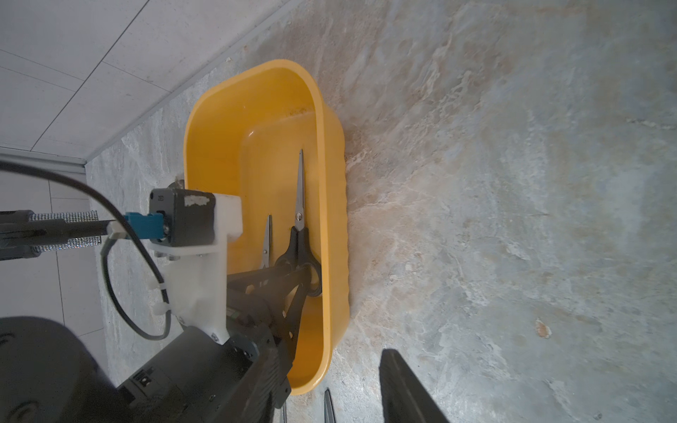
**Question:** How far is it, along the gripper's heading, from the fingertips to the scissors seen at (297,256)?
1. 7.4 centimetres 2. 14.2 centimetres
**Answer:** 2

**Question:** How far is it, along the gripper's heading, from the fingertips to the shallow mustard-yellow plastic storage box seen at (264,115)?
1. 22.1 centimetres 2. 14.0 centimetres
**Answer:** 1

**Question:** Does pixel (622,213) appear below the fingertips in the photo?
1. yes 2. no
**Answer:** 2

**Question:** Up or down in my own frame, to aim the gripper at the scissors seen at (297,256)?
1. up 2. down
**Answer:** 2

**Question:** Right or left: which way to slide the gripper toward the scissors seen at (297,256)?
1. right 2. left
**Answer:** 2

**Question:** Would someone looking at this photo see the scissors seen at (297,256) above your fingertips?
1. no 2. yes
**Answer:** 2

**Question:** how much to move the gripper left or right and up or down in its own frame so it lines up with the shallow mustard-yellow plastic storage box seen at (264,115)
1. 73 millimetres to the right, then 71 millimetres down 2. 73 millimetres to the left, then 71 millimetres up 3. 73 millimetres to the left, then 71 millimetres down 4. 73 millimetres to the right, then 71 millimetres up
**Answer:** 2

